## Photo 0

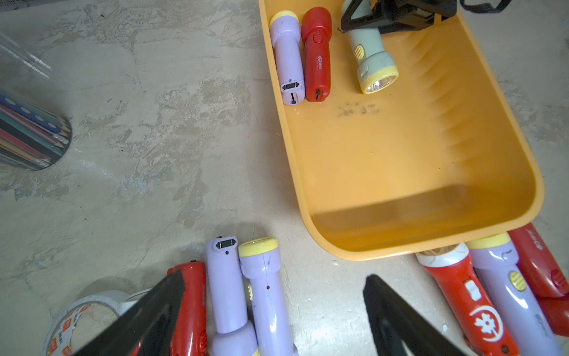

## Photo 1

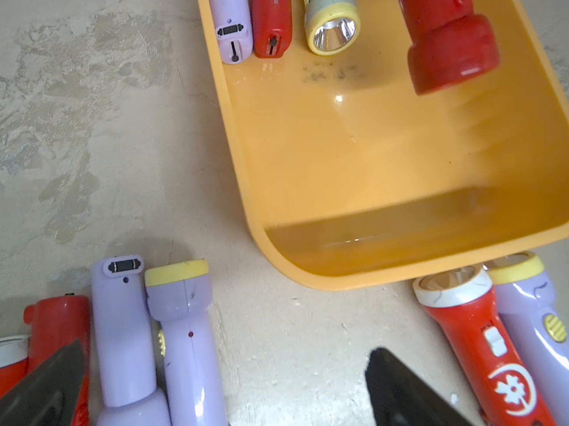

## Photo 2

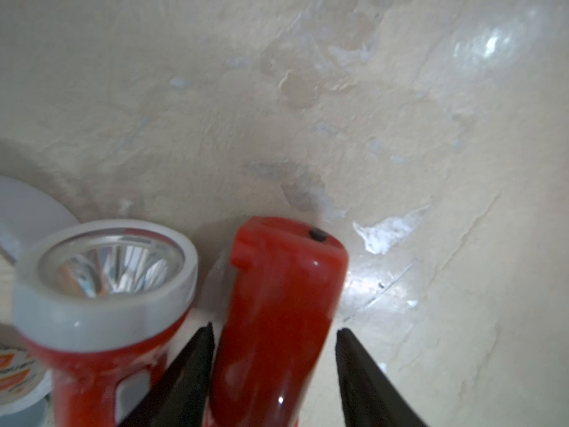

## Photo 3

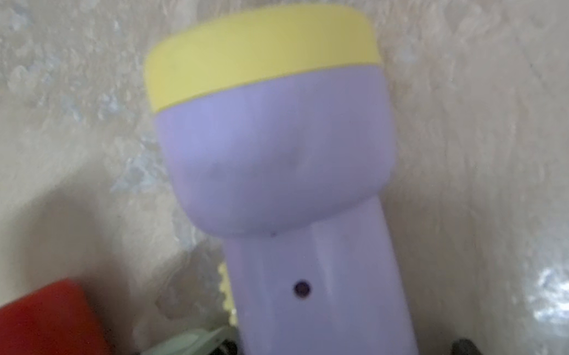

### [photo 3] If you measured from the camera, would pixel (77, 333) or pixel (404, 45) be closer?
pixel (404, 45)

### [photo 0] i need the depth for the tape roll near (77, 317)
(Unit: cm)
22.4

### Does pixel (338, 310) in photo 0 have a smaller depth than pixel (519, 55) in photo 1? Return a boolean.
true

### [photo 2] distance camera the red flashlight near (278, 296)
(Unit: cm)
6.5

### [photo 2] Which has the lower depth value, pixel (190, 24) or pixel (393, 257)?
pixel (190, 24)

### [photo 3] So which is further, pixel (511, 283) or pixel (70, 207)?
pixel (70, 207)

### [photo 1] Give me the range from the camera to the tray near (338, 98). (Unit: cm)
29.0

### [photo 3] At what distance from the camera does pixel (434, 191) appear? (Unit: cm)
9.0

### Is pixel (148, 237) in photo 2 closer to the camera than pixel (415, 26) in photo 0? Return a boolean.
true

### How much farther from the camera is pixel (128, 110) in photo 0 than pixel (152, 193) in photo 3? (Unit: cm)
17.4

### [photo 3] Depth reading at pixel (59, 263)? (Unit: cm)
14.1

